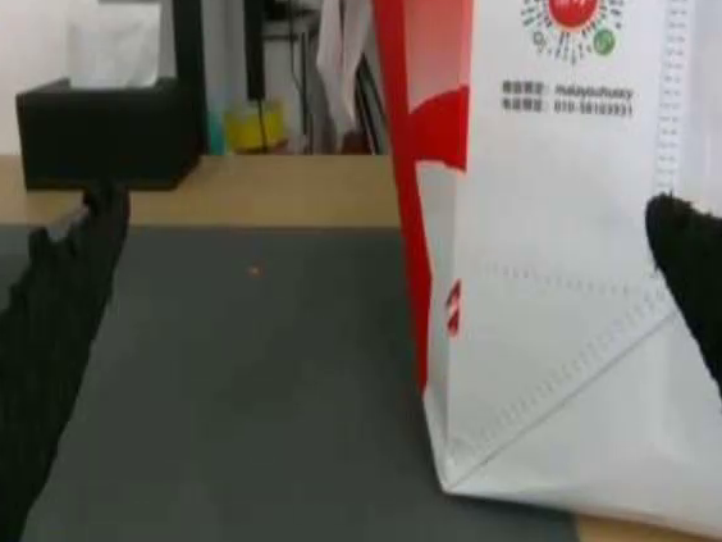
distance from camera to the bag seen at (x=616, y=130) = 285 mm
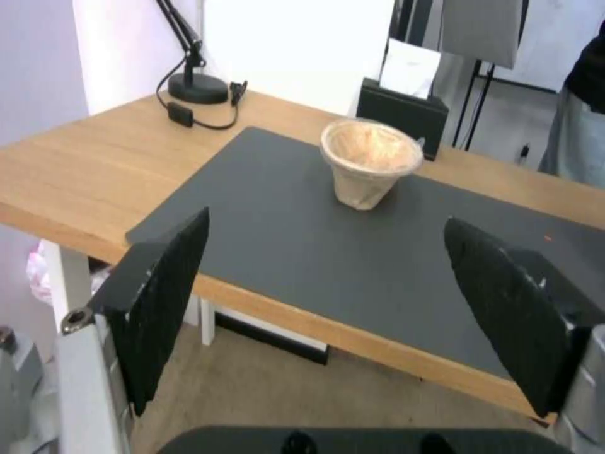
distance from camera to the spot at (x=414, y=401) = 1248 mm
